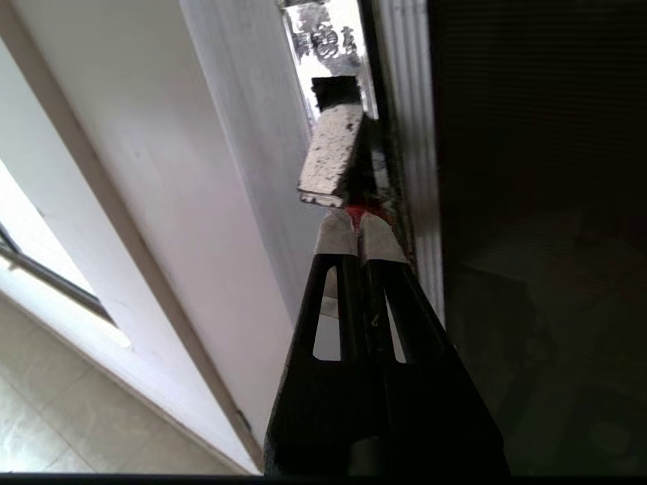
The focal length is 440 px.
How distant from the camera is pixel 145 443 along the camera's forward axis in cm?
169.7

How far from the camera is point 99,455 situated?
1696 mm

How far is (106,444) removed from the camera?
1.726m

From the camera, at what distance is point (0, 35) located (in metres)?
0.608

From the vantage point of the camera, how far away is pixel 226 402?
1.129 m

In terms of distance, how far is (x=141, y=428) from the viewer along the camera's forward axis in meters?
1.749

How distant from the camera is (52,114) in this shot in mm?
688

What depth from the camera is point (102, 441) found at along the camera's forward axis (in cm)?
173.9
